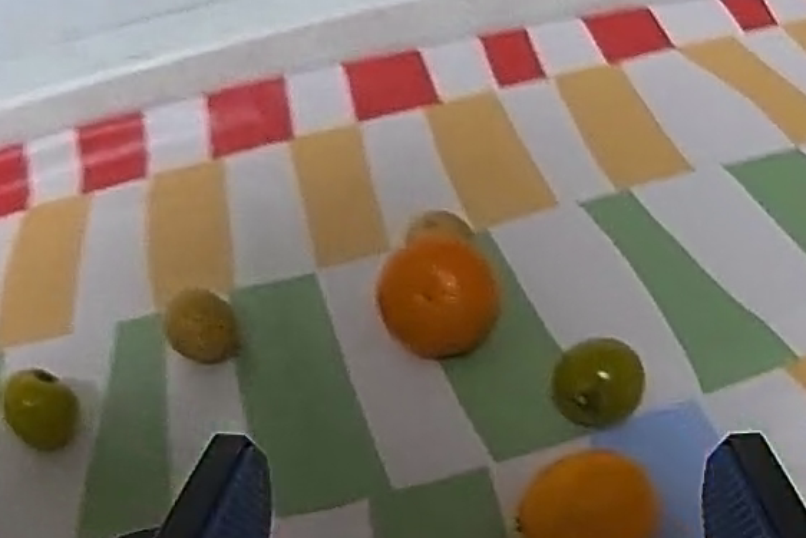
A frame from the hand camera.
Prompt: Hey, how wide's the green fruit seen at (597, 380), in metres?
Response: 0.028

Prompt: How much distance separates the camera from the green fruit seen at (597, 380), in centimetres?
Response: 25.9

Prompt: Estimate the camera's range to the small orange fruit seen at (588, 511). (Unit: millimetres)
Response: 218

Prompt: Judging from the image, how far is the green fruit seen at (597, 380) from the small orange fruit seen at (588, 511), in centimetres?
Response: 4.9

